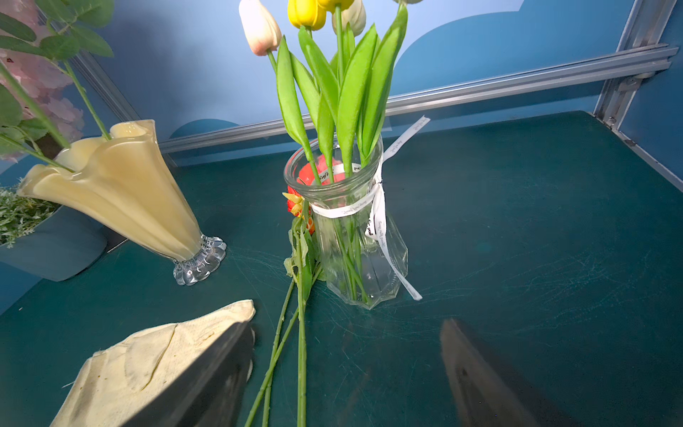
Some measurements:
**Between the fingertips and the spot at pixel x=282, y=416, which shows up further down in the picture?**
The spot at pixel x=282, y=416 is further down in the picture.

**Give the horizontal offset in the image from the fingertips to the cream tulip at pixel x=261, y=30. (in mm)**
My estimate is 79 mm left.

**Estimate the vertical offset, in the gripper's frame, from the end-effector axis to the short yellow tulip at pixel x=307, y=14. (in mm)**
Move 133 mm up.

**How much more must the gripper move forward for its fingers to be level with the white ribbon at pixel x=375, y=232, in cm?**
13.4 cm more.

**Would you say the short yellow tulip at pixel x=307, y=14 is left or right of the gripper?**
left

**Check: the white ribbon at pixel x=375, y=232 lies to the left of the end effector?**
nope

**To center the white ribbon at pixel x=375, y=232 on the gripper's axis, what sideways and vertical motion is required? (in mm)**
You'd move 32 mm right and 40 mm down.

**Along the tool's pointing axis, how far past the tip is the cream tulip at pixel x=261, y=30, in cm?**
Around 21.2 cm to go.

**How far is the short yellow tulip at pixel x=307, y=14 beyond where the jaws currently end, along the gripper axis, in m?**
Roughly 0.200 m ahead of the tips.

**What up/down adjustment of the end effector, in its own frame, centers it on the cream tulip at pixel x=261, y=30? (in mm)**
Go 123 mm up.

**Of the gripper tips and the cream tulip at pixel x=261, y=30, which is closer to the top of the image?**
The cream tulip at pixel x=261, y=30 is closer to the top edge than the gripper tips.

